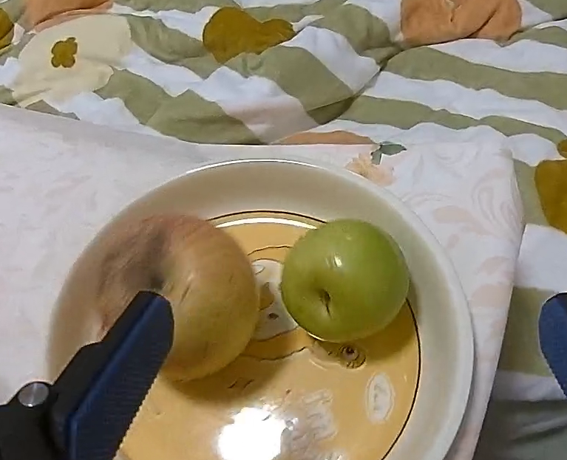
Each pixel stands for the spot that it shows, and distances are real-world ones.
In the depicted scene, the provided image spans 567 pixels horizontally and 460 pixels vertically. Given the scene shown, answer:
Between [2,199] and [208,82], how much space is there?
33.8 cm

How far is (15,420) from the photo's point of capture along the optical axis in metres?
0.066

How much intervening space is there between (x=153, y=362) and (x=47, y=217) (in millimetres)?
238

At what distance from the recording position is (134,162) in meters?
0.312

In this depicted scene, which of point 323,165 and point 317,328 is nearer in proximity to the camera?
point 317,328

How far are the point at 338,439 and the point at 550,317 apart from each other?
118 millimetres

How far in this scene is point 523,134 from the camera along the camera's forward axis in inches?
17.81

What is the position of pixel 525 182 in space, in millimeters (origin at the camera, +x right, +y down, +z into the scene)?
(230, -41, 390)

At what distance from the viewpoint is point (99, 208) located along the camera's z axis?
29.3cm

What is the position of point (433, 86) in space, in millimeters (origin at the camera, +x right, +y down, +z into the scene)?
(212, -203, 598)

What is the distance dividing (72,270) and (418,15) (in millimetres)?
638

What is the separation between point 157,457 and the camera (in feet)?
0.628

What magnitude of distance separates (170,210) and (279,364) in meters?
0.104

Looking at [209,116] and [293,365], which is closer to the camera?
[293,365]

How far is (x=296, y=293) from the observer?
182 millimetres

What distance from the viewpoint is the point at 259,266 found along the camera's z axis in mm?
241

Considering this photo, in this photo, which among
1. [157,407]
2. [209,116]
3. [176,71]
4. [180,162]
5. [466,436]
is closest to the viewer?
[466,436]

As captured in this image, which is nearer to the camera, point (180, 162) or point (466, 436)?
point (466, 436)

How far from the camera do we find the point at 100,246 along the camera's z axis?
233 mm

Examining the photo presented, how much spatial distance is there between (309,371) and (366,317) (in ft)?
0.161

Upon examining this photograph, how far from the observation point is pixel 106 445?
0.079 meters

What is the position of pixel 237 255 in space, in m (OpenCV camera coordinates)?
(-0.019, 0.010, 0.183)

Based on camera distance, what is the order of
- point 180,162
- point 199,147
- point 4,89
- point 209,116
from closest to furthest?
point 180,162, point 199,147, point 209,116, point 4,89
